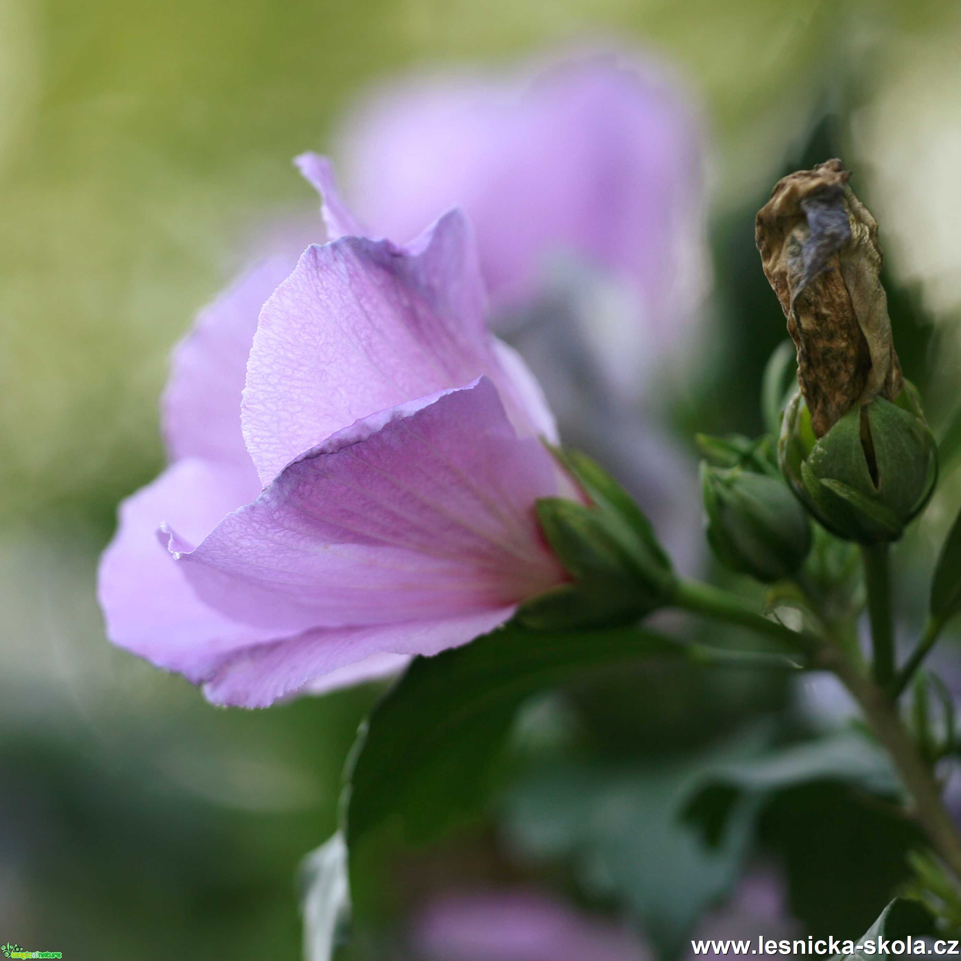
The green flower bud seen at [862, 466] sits 6.3 in from the camera.
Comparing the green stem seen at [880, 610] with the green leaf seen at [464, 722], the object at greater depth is the green leaf.
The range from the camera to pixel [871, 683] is 7.2 in.
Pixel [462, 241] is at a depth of 6.9 in.
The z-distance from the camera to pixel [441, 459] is 6.5 in.
